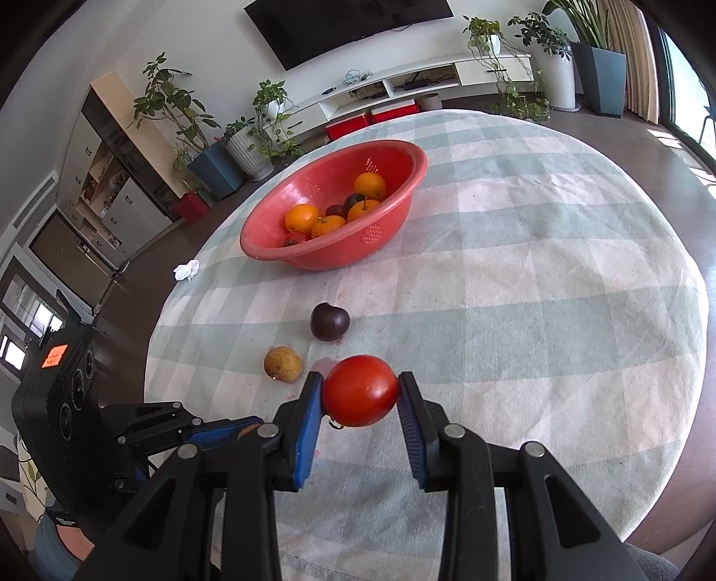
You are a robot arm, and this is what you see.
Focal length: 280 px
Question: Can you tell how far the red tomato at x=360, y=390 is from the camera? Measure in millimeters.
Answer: 106

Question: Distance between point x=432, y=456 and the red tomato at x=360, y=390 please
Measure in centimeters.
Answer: 4.1

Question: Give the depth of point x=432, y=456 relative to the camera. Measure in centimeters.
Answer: 7.3

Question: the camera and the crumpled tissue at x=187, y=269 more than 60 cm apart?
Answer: No

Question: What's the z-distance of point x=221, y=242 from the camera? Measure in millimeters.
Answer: 414

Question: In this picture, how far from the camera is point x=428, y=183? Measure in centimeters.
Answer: 28.0

